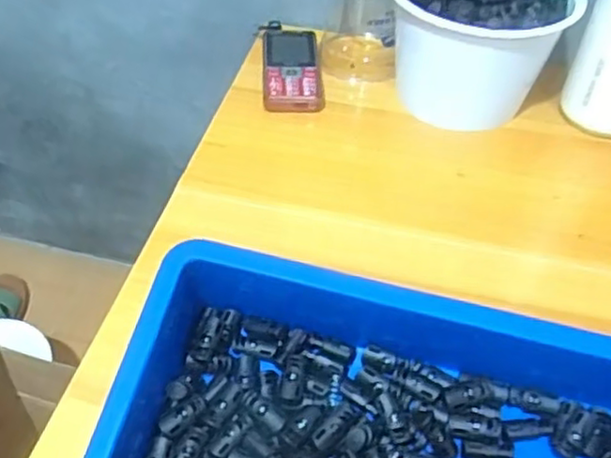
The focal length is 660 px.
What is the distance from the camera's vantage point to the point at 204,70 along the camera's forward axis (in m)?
0.86

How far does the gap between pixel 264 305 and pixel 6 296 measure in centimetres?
79.1

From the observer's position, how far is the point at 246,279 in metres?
0.40

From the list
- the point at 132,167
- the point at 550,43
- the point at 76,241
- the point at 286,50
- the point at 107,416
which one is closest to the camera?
the point at 107,416

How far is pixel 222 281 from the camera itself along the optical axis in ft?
1.31

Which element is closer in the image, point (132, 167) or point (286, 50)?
point (286, 50)

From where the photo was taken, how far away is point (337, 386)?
37.7 centimetres

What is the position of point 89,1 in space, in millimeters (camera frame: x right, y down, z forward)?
(-264, -278, 798)

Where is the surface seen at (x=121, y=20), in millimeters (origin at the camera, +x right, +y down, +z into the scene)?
(-224, -254, 798)

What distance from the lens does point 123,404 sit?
322mm

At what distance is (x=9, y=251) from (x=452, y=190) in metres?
0.85

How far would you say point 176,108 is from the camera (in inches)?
35.73

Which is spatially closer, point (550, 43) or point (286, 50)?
point (550, 43)

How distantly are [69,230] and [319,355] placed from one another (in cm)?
89.6

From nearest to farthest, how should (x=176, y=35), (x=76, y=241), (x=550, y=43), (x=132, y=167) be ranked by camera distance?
(x=550, y=43), (x=176, y=35), (x=132, y=167), (x=76, y=241)

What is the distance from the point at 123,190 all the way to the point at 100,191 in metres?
0.05

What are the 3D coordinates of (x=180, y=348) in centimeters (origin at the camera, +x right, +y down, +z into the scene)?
(-7.3, 7.0, 38.6)

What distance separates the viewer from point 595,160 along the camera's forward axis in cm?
64.2

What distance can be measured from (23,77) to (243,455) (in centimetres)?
76.0

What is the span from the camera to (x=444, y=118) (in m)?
0.65

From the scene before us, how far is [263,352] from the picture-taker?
38.8 cm

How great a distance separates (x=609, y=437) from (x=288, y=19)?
562 millimetres

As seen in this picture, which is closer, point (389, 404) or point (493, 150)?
point (389, 404)
